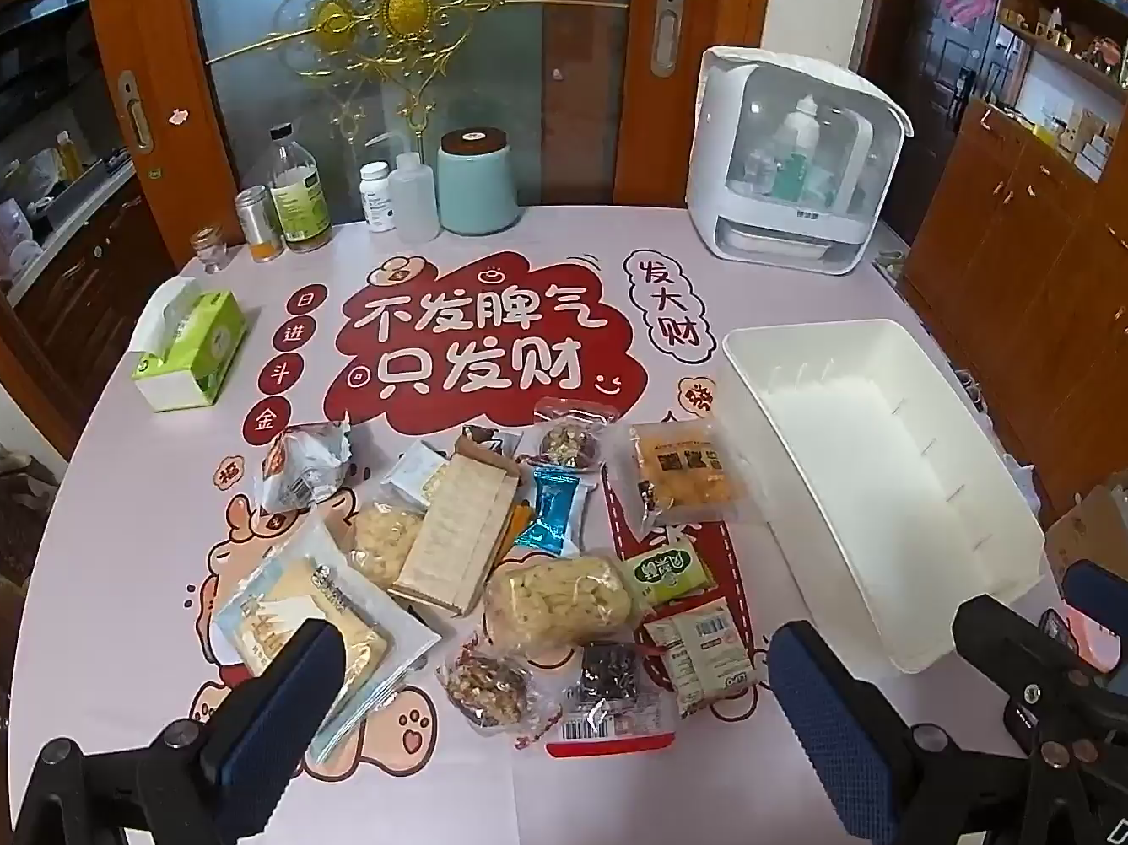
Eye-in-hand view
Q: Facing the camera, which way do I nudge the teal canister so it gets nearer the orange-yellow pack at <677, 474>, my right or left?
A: Left.
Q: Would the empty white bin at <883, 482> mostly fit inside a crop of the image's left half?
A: No.
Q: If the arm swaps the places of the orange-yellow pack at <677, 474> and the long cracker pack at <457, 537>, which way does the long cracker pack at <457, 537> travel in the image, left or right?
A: Right.
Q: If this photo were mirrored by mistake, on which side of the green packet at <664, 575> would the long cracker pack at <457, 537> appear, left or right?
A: Right.
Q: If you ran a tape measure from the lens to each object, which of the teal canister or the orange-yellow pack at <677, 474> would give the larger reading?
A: The teal canister.
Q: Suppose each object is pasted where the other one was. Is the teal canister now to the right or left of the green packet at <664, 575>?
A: Right.
